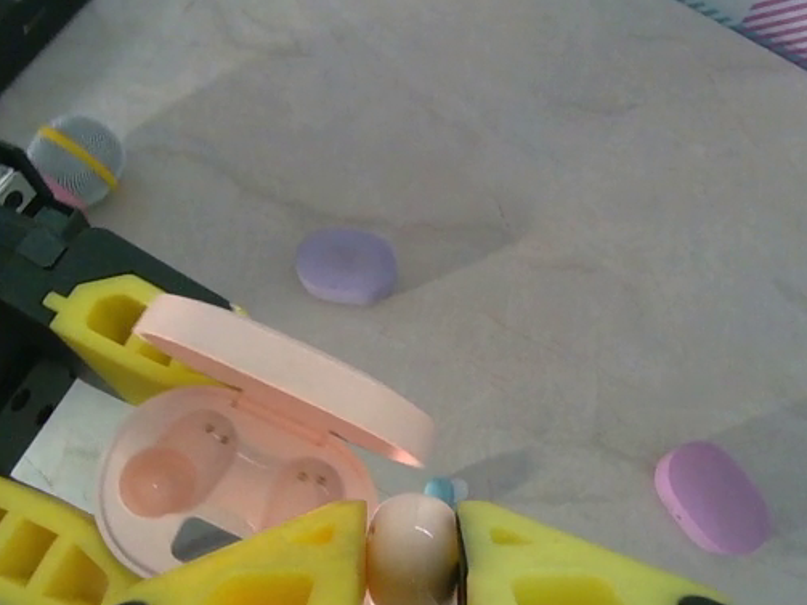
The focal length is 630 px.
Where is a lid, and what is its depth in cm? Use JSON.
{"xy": [283, 374], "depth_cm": 10.4}
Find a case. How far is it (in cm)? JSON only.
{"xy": [210, 464], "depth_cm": 12.8}
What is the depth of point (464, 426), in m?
0.357
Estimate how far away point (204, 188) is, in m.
0.415
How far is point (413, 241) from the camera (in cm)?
40.4
